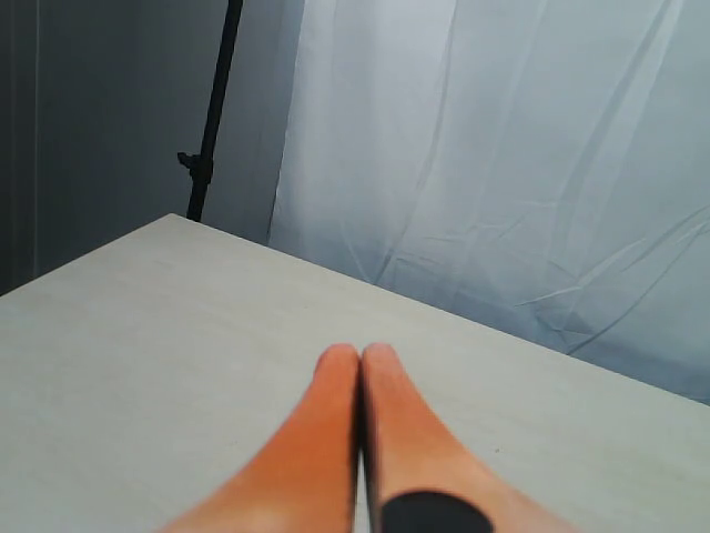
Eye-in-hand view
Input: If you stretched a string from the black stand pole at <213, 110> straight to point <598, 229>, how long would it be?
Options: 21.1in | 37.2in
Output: 21.1in
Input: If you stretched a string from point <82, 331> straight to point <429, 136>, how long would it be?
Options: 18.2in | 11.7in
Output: 18.2in
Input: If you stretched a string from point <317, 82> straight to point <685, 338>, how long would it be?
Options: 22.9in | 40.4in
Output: 22.9in
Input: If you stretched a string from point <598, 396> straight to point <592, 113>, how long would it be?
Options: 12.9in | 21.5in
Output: 12.9in
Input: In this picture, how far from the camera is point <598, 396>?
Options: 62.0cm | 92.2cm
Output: 62.0cm
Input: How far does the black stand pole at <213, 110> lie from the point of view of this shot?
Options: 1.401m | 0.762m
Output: 0.762m
